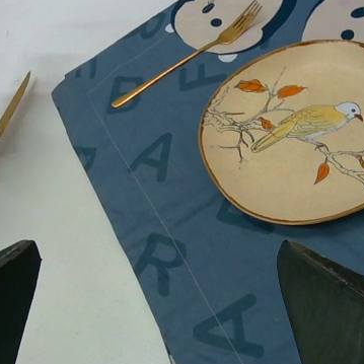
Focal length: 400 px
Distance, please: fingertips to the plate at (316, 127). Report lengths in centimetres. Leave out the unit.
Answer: 29
